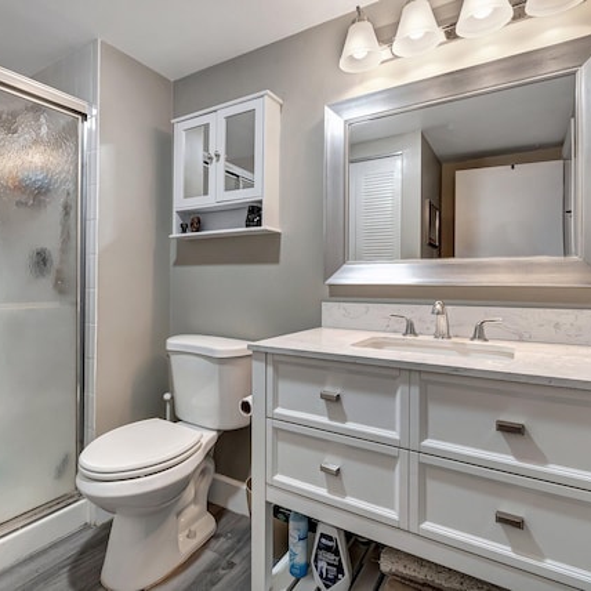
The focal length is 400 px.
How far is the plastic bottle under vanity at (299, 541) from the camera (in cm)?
135.6
